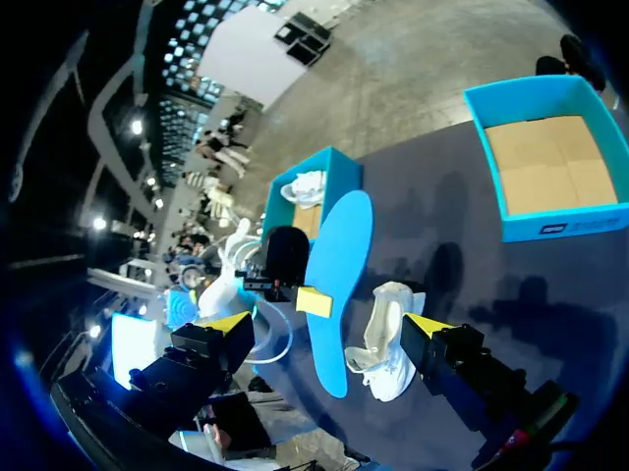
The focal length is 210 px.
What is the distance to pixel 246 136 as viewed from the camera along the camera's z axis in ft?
18.056

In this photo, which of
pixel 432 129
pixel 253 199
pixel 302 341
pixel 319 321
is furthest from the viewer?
pixel 253 199

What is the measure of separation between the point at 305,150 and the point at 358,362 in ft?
9.247

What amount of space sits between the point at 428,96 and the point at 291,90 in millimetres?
4191

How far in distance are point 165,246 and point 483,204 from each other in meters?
6.947

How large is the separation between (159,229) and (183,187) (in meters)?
1.516

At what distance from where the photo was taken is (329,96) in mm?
2640

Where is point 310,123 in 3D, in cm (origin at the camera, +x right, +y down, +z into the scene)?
(-28.2, -183.4, 283.4)

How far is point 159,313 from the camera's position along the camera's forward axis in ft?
12.000

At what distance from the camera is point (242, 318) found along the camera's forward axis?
9.1 centimetres

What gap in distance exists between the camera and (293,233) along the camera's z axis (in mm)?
296

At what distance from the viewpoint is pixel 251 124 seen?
5476 mm

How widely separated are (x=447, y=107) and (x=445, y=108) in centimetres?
2.2

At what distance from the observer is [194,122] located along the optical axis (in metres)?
4.773

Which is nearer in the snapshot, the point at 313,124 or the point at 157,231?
the point at 313,124

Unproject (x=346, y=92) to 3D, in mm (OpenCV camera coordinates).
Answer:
(251, -2056, 2321)

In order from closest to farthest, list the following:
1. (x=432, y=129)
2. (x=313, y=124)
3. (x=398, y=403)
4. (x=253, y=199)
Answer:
1. (x=398, y=403)
2. (x=432, y=129)
3. (x=313, y=124)
4. (x=253, y=199)

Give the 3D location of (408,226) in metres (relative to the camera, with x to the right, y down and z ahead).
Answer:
(0.201, -0.038, 0.493)

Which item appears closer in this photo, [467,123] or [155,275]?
[467,123]

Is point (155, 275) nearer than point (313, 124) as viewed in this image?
No

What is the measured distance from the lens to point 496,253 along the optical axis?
1.033ft

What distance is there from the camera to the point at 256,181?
3.971 m

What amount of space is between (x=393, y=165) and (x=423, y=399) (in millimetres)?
635
